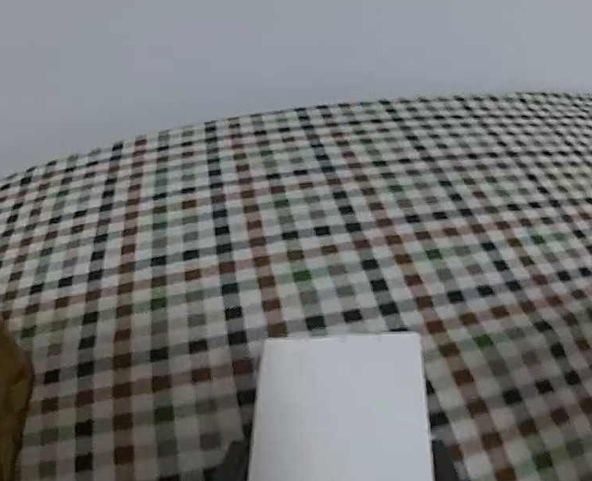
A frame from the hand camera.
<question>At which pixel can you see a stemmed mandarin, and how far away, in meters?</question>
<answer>I can't find the stemmed mandarin in this picture.</answer>
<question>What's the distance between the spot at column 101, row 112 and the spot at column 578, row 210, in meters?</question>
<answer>0.246 meters</answer>
